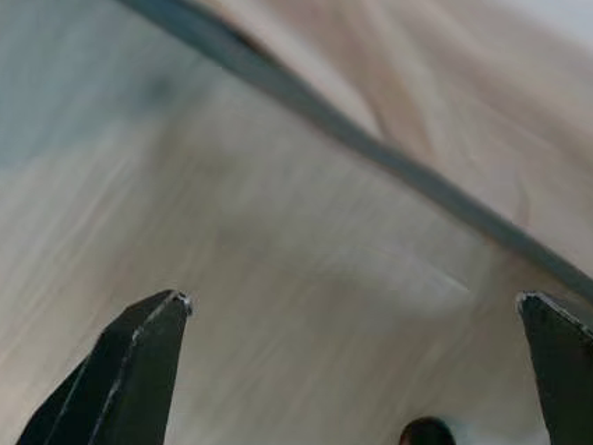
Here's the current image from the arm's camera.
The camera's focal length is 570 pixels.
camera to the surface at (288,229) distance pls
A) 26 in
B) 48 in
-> A
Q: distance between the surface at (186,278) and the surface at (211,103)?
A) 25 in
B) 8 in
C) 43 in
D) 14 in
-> B
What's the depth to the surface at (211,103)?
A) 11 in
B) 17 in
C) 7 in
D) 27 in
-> D
